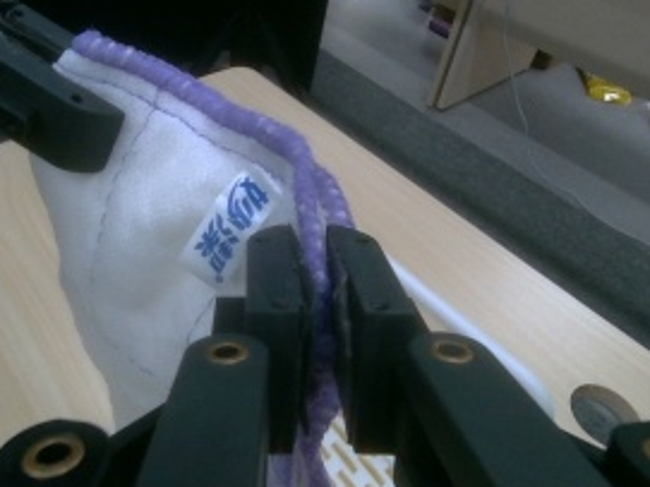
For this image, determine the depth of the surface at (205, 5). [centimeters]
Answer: 137.2 cm
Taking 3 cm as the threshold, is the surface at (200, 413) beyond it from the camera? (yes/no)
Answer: yes
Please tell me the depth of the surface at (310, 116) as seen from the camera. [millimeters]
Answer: 620 mm
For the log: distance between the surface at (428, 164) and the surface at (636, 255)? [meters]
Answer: 0.587 m
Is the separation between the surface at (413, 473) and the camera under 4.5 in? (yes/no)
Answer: yes
